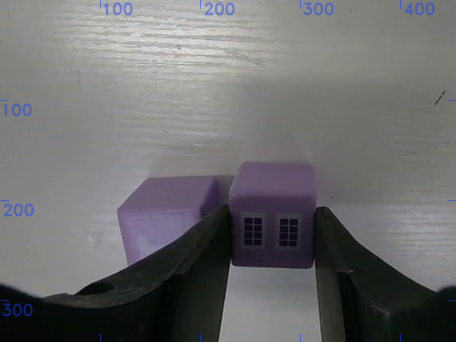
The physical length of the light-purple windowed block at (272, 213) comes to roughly 1.6 inches.
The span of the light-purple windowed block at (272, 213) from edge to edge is 1.1 inches.
